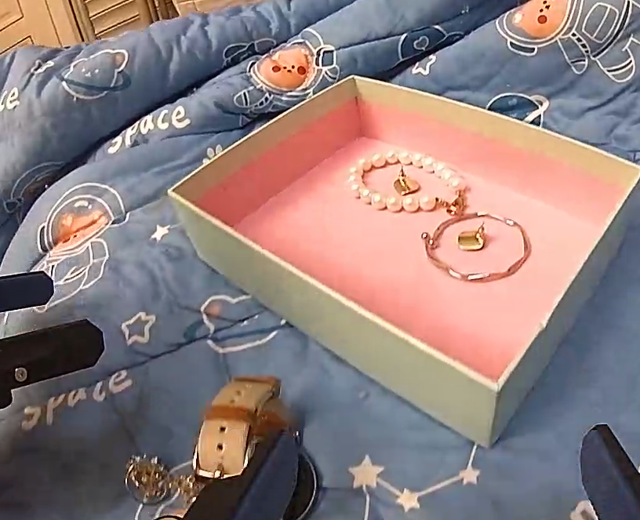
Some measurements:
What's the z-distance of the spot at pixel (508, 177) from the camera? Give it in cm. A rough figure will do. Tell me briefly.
I'd estimate 26 cm.

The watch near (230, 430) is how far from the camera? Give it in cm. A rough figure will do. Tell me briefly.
I'd say 14 cm.

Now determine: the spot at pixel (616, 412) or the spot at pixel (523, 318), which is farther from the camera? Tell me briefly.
The spot at pixel (523, 318) is farther.

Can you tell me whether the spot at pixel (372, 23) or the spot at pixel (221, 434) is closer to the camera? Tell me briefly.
That's the spot at pixel (221, 434).

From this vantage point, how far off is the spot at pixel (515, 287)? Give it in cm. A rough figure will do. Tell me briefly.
Approximately 22 cm.

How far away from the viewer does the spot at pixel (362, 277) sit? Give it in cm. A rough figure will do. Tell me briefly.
It's 25 cm away.

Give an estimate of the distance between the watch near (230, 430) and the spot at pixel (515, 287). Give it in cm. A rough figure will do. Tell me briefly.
Close to 15 cm.

